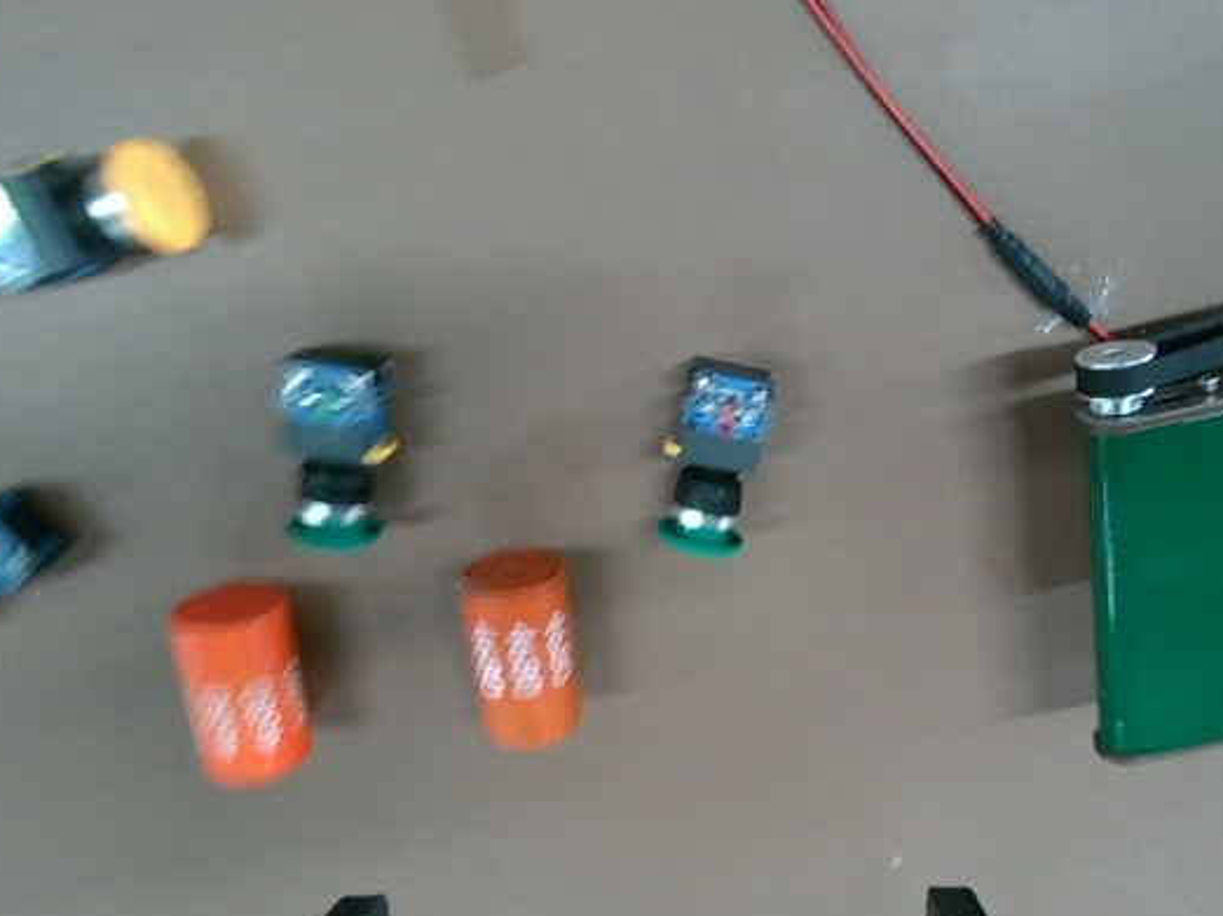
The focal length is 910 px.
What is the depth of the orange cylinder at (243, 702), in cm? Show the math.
True size ≈ 9.0 cm
Edges: (224, 587), (257, 783)
Apparent size = √((257 - 224)² + (783 - 587)²) = 199 px
Depth = focal length · true size / apparent size = 910 · 9.0 / 199 = 41.2 cm
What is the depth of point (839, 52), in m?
0.331
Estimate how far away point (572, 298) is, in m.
0.366
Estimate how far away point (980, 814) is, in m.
0.489
